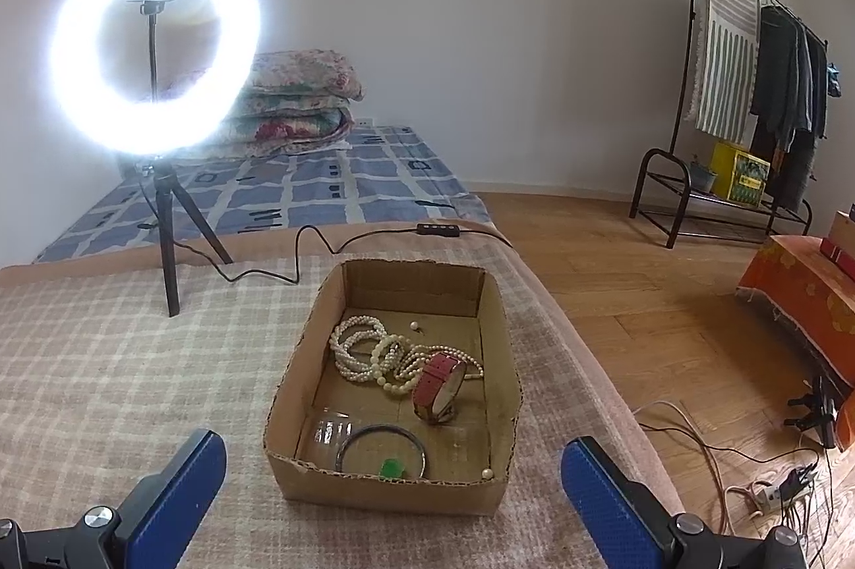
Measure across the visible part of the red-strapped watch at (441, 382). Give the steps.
Physical size ~ 5.8 cm
Edge pixels: (425, 421), (453, 356)
Apparent size = sqrt((453 - 425)**2 + (421 - 356)**2) = 71 px
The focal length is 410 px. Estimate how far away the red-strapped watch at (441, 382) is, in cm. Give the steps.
Distance from the camera = focal length * physical size / apparent size = 410 * 5.8 / 71 = 33.5 cm
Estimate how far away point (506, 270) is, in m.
0.55
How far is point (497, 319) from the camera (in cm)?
38.0
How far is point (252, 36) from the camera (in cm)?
33.8
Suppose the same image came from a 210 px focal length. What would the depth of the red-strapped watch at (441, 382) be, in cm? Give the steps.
Distance from the camera = focal length * physical size / apparent size = 210 * 5.8 / 71 = 17.2 cm
